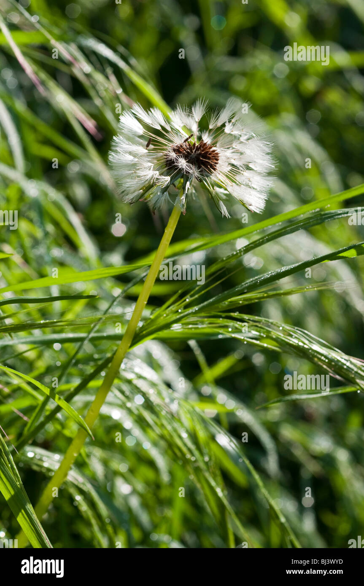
Operator: Straight-line distance, pixel (x=141, y=181) to the green stem at (x=106, y=380)? Answer in inches. Round it. Digits only.
Robot: 2
Operator: Please report the distance between the lens and the green stem at (x=106, y=380). Answer in inches. Round it. Digits only.
Robot: 8
Operator: Compute the depth of pixel (x=151, y=169) in camera coordinates. Answer in inches. Round it. Digits only.
Robot: 7
